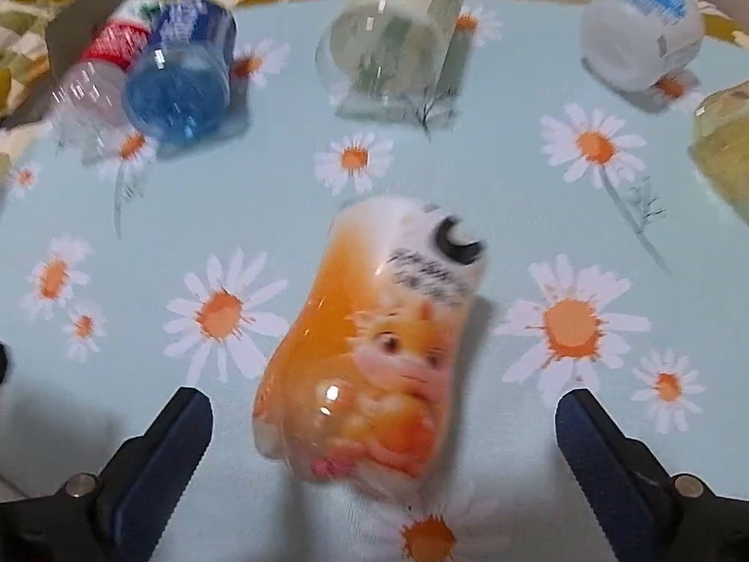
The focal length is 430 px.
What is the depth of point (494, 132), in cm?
21.2
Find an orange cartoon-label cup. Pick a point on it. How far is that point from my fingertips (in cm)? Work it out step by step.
Where the fingertips would meet: pixel (382, 393), depth ≈ 12.9 cm
Orange cartoon-label cup: pixel (353, 399), depth ≈ 11.4 cm
Ahead = object depth − fingertip depth = 11.4 − 12.9 = -1.5 cm
Right of the fingertips ≈ -0.8 cm
Down from the fingertips ≈ -0.3 cm
Total distance = √(ahead² + right² + down²) = √((-1.5)² + (-0.8)² + (-0.3)²) = 1.7 cm
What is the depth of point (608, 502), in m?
0.08
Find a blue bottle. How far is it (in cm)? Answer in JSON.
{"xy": [178, 86], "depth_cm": 20.3}
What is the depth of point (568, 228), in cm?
18.4
